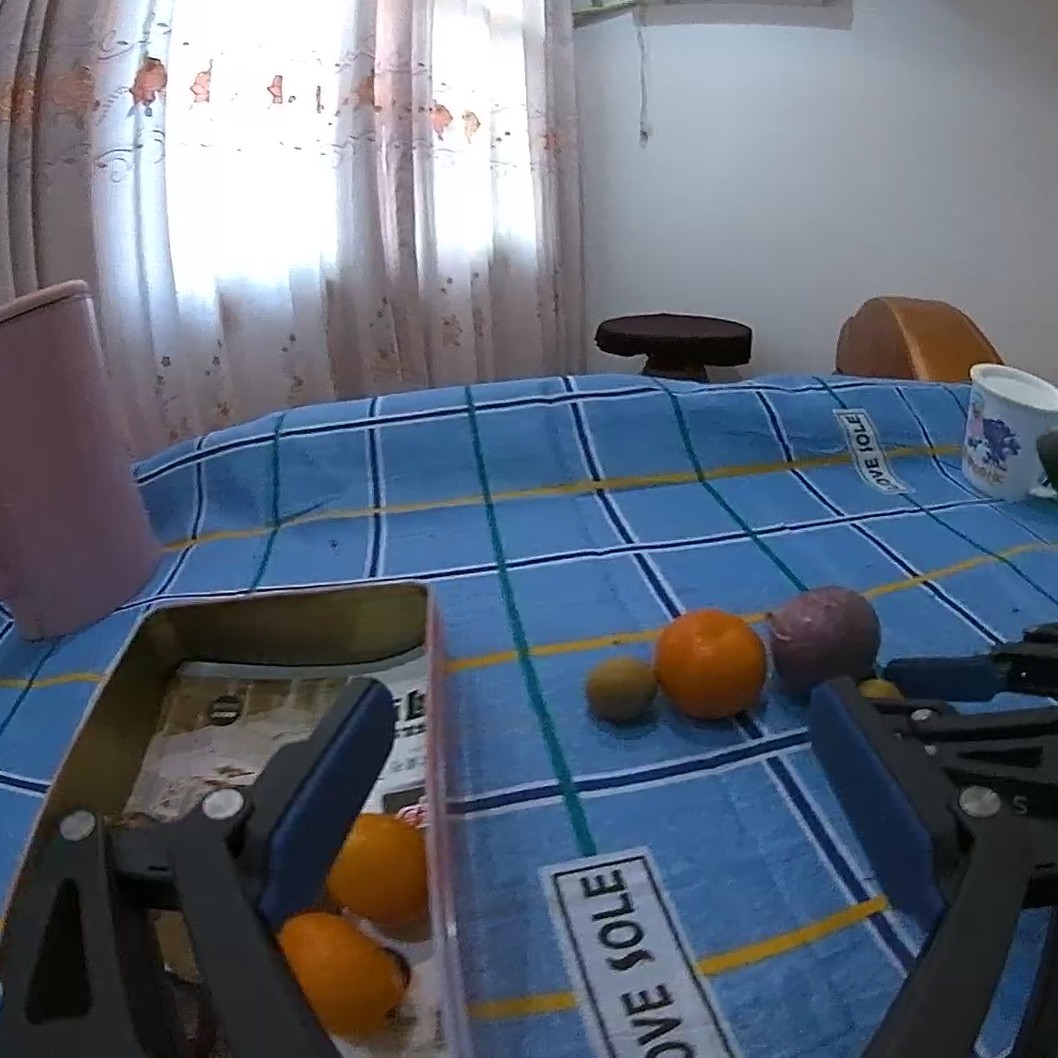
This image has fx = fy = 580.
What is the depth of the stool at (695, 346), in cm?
218.9
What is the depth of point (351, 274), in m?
1.215
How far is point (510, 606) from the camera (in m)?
0.296
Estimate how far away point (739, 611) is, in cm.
28.9
